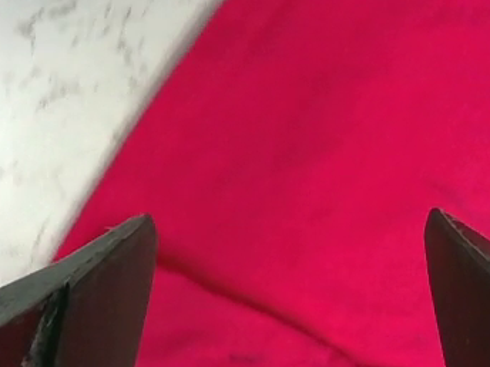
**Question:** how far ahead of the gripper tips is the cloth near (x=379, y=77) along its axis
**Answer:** About 127 mm along the axis.

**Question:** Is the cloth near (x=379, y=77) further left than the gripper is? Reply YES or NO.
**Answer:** NO

